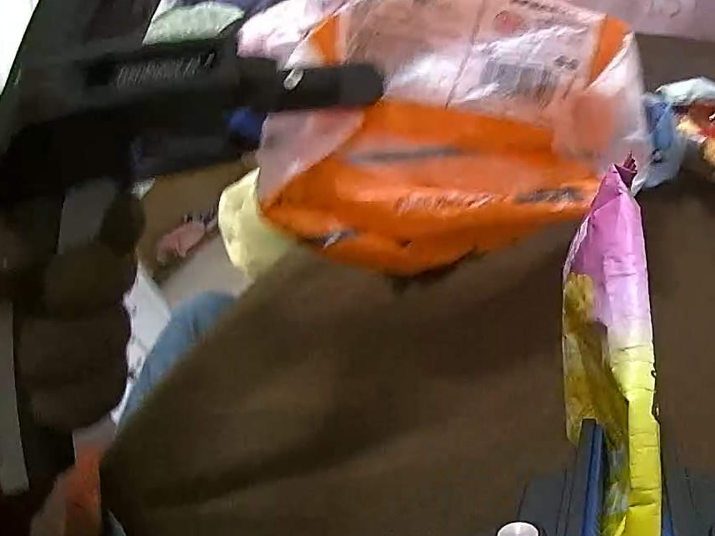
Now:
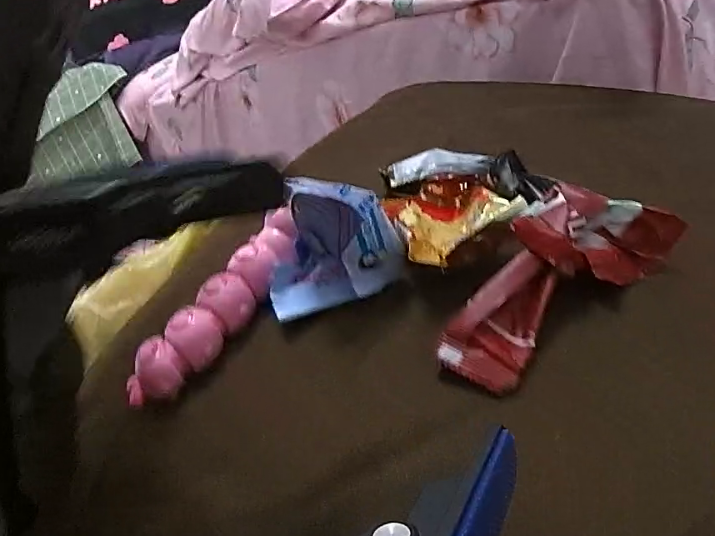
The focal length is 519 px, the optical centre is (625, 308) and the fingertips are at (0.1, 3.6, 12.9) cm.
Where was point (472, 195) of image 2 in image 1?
out of view
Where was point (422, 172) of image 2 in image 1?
[691, 96]
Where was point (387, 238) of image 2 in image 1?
[674, 141]
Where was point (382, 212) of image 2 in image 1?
[671, 117]
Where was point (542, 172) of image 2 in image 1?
out of view
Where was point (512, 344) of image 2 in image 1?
out of view
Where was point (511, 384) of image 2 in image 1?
out of view
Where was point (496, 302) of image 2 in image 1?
out of view
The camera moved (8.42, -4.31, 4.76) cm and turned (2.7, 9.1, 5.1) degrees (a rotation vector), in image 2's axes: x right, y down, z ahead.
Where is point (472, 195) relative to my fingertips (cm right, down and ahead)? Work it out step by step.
Match in image 1: out of view, so can't triangulate
Depth by eye ≈ 24.3 cm
Right of the camera ≈ -7.5 cm
Down from the camera ≈ -5.6 cm
Offset = (right, down, depth) - fingertips = (-7.5, -5.6, 24.3) - (0.1, 3.6, 12.9) = (-7.6, -9.2, 11.4) cm
Between the fingers? no
